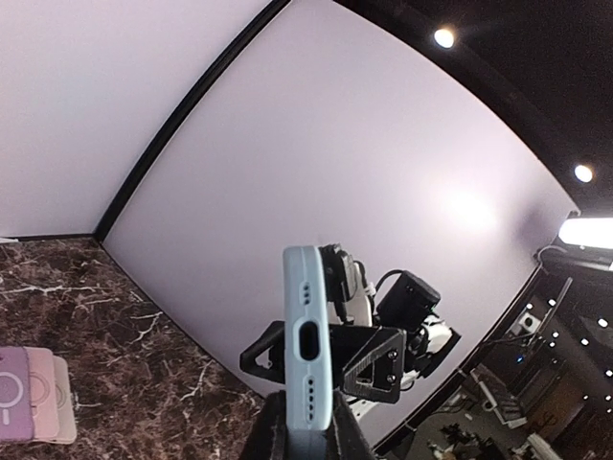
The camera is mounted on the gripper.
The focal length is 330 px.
> Estimate depth: the point at (485, 426).
389.3 centimeters
> Distance of the point at (146, 416) from the lens?
45.2 centimeters
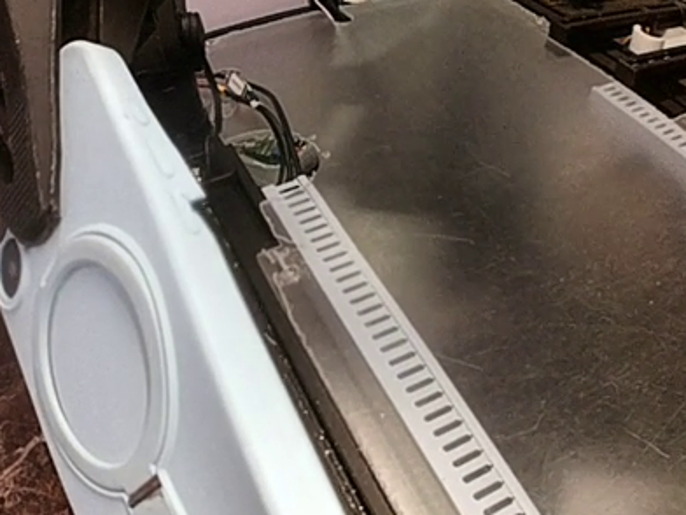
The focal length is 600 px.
> Estimate depth: the point at (340, 363).
36.4 centimeters
> Distance of the point at (177, 375) from the lens?
10.2 centimeters
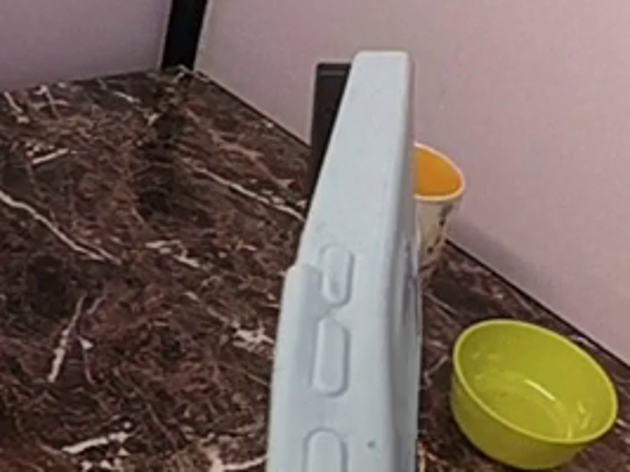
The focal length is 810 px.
> Estimate depth: the point at (300, 175).
75.1 centimeters
> Distance of the point at (378, 303) from the lens?
9.0 centimeters
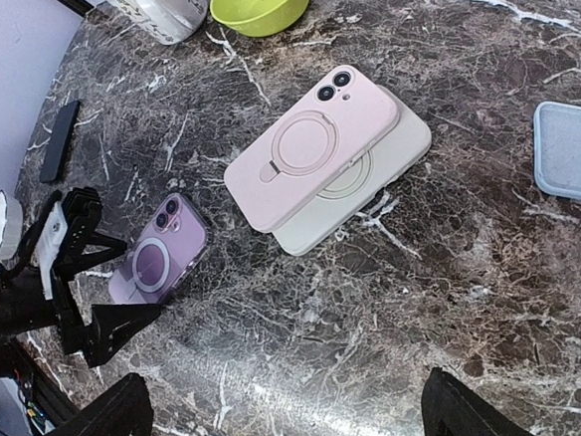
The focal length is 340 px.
> Estimate depth: the point at (86, 138).
44.9 centimeters
> Distance of the point at (365, 213) from the lens?
26.2 centimeters
